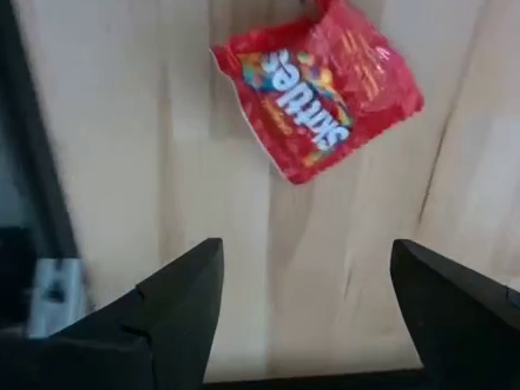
[request] Which way should you move, and how far in each direction, so you point directly at the red candy?
[reply] Right 0.004 m, up 0.048 m.
[request] Distance the end effector must still advance to draw even with the red candy?
[reply] 0.064 m.
